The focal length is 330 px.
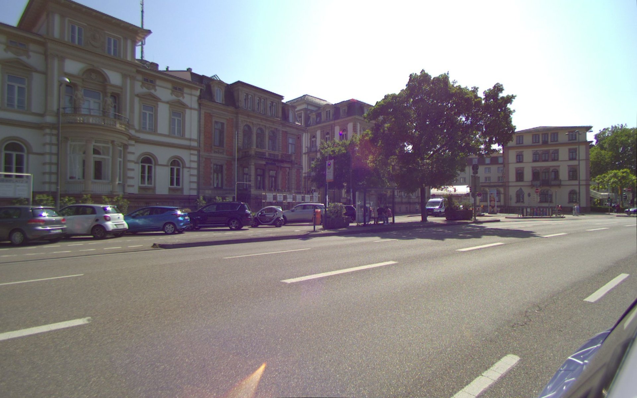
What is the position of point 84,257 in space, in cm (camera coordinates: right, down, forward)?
(-642, 168, 922)

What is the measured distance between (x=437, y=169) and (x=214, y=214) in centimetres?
1549

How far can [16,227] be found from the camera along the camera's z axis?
12205mm

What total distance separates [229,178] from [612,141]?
290ft

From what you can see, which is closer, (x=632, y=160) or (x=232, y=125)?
(x=232, y=125)

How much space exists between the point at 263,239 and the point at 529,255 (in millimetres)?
9092

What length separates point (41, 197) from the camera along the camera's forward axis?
18.1m

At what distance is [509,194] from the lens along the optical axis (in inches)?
2689

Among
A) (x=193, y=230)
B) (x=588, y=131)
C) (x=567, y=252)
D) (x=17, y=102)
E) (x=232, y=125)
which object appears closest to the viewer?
(x=567, y=252)

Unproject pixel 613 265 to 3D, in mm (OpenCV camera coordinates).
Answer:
(6840, 1554, 7521)

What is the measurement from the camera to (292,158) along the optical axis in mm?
37019

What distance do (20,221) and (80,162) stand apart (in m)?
12.8

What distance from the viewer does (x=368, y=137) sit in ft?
78.7

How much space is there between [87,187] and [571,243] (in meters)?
26.3

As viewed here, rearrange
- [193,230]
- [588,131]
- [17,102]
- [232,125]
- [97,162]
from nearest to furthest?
[193,230] → [17,102] → [97,162] → [232,125] → [588,131]

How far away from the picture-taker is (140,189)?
27.2m

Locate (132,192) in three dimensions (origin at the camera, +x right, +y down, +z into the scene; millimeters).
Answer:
(-14471, -199, 26248)

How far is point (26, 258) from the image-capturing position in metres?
8.89

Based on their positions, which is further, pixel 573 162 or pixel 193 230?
pixel 573 162

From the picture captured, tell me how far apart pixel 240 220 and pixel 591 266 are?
16.5m

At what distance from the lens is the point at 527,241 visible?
11561 mm

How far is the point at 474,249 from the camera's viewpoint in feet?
31.8

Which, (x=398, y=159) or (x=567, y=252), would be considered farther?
(x=398, y=159)
